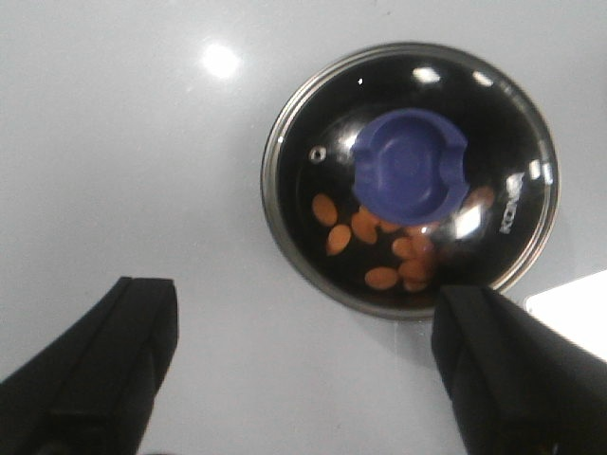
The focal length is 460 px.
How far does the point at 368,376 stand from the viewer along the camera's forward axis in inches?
14.18

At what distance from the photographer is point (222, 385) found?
0.38m

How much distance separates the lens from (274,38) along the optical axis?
1.304 feet

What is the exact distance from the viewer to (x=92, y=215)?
15.98 inches

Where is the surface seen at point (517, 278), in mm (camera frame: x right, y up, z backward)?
(122, -41, -269)

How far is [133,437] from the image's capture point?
0.08 meters

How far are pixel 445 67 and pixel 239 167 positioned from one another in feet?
0.61

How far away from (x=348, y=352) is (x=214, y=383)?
111 millimetres

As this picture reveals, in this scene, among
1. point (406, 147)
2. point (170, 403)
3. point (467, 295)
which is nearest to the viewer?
point (467, 295)

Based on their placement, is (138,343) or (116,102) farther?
(116,102)

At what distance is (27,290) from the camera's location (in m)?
0.41

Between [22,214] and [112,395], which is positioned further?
[22,214]

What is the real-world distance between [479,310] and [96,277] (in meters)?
0.37

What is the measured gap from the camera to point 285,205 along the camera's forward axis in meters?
0.30

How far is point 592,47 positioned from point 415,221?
9.70 inches

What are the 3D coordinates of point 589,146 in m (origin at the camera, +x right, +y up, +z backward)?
(0.215, 0.045, -0.353)

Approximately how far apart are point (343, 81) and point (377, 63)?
0.02 meters

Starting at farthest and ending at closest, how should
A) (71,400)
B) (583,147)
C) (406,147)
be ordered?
(583,147) → (406,147) → (71,400)

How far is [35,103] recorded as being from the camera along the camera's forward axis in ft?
1.39

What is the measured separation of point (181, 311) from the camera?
0.39 meters

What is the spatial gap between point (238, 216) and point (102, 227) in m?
0.12

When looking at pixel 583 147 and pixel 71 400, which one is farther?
pixel 583 147

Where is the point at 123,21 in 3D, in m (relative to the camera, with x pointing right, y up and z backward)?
(-0.161, 0.166, -0.420)
